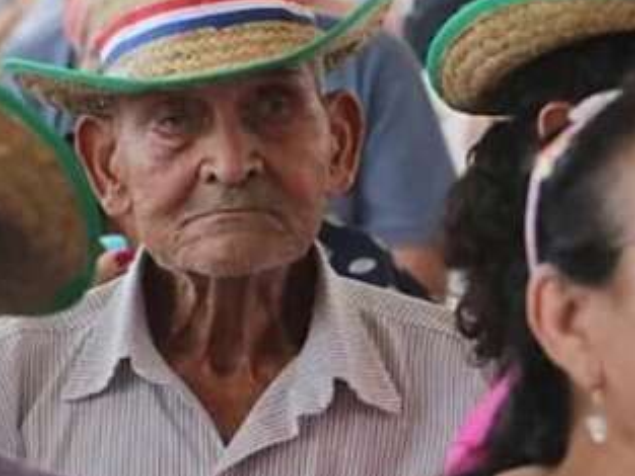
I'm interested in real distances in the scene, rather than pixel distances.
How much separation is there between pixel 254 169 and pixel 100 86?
265mm

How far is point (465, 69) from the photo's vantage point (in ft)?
16.4

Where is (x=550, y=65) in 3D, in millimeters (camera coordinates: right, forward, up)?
(233, 4943, 173)

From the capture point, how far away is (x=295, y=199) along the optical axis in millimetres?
5458

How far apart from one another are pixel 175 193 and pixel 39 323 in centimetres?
22

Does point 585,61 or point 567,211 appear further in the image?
point 585,61

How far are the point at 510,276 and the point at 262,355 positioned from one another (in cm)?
101

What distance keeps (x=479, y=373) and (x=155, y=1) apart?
603mm

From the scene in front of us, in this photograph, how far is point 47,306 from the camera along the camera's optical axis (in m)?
4.35

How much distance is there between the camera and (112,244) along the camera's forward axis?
6.27m

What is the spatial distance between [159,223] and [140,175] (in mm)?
61

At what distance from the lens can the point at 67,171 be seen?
13.5 ft

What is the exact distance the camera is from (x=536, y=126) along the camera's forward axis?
16.0 ft

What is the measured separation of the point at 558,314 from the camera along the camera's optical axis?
13.6 ft

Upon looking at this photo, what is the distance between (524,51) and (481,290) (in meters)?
0.33

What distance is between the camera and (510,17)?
490 cm

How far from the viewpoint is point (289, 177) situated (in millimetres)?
5464

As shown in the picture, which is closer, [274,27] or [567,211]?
[567,211]

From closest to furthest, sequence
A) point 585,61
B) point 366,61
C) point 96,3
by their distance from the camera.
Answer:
point 585,61 < point 96,3 < point 366,61

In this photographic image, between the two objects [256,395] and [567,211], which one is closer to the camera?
[567,211]

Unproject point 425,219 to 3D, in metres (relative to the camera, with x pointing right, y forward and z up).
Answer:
(0.16, 7.43, 0.03)

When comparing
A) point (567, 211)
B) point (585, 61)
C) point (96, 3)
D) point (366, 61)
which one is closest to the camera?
point (567, 211)

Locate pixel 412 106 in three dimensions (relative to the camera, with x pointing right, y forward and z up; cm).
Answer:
(15, 752, 20)
